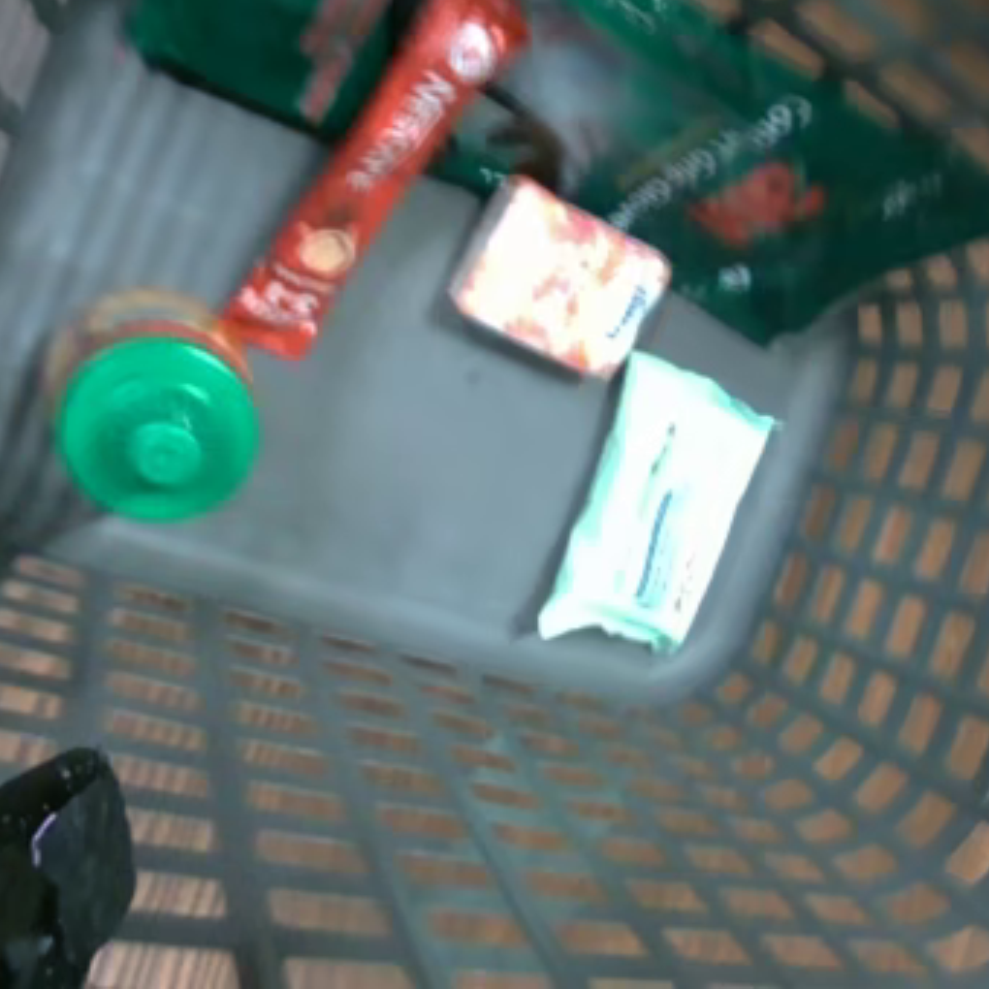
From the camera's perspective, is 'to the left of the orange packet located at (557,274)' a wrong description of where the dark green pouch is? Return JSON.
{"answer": "yes"}
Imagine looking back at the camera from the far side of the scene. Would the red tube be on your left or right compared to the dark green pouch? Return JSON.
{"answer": "right"}
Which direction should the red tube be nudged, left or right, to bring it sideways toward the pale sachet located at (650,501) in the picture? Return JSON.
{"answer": "right"}
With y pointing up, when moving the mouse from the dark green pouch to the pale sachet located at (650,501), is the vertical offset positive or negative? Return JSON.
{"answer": "negative"}
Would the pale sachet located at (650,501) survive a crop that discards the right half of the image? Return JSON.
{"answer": "no"}
